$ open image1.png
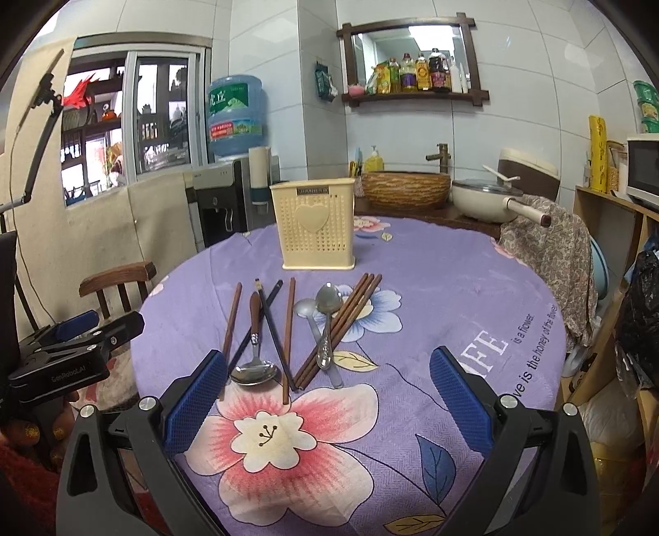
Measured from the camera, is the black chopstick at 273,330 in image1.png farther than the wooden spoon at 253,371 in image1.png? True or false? true
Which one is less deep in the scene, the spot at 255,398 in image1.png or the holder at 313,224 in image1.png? the spot at 255,398 in image1.png
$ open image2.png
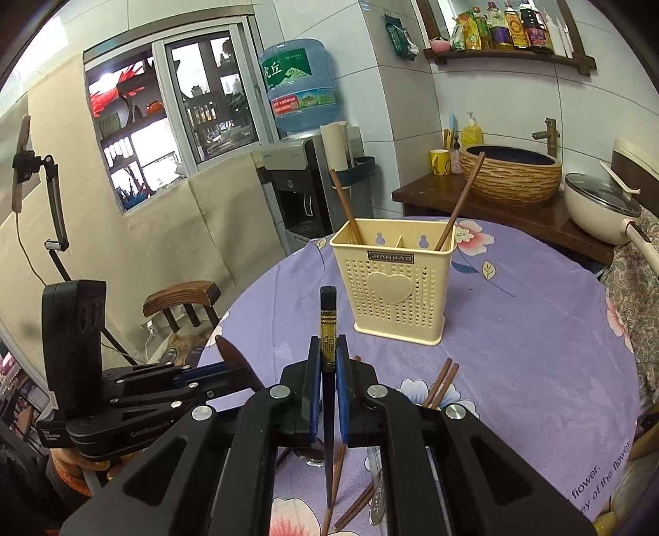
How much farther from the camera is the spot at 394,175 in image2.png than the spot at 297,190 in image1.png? 0.502 meters
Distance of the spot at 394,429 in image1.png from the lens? 0.166 meters
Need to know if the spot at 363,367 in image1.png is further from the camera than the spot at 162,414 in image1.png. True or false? true
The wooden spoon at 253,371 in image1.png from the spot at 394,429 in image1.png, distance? 0.137 meters
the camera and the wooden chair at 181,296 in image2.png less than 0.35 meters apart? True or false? false
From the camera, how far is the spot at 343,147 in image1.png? 1.279 meters
